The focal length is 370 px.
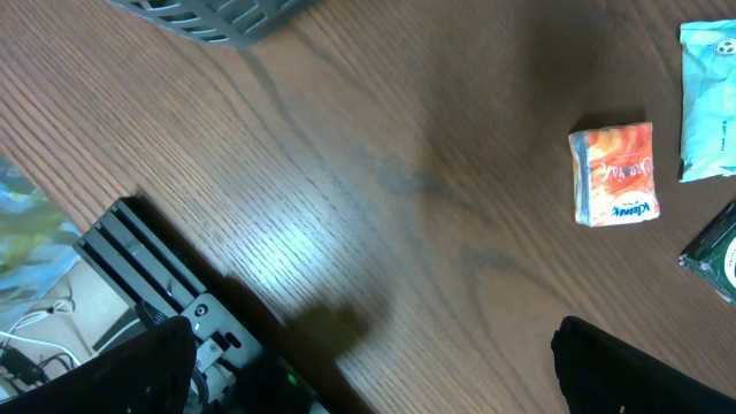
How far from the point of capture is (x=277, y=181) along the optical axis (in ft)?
1.038

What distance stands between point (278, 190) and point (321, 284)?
0.088 meters

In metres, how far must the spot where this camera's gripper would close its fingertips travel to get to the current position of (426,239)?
0.223

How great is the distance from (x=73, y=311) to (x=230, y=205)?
17.7 centimetres

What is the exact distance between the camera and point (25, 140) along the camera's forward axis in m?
0.325

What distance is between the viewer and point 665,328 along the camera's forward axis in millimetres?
309

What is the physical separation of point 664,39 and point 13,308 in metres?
0.602

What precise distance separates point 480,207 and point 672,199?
15.5 cm

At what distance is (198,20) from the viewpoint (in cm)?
22.0

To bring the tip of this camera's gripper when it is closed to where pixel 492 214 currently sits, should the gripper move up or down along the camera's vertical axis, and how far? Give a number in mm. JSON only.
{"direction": "up", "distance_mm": 28}

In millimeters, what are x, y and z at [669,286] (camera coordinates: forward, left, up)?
(306, -248, -66)

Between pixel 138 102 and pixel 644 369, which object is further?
pixel 138 102

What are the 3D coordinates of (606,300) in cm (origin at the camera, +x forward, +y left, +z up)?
(31.0, -19.7, -7.8)

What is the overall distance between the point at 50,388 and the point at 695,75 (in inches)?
15.67

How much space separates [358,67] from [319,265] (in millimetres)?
168

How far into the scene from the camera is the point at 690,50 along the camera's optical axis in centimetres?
28.4

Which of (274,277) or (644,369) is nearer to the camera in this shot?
(644,369)

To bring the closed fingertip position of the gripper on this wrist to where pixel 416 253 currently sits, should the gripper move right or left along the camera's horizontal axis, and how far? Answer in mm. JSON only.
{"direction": "right", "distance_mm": 39}

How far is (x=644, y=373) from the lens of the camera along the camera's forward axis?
0.066m

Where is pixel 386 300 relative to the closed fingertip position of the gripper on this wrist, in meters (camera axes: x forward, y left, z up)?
(0.224, -0.014, -0.046)

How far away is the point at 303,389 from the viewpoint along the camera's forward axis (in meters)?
0.301

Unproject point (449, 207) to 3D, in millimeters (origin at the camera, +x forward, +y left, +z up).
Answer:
(311, -65, 0)

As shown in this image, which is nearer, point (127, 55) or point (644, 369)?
point (644, 369)

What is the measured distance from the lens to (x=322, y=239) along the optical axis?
12.51 inches

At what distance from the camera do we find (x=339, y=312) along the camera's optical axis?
32.2 cm
